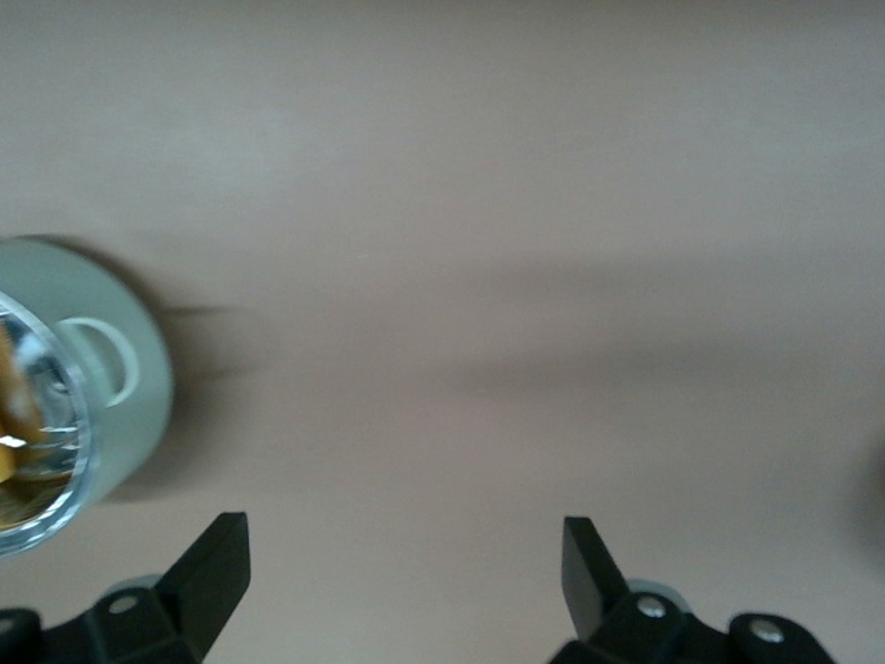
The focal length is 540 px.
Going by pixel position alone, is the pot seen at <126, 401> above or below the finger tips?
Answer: above
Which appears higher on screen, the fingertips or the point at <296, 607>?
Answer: the fingertips
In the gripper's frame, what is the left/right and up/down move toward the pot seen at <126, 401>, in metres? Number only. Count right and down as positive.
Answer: [-0.238, 0.023]
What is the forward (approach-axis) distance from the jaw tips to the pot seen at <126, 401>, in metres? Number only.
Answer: 0.255
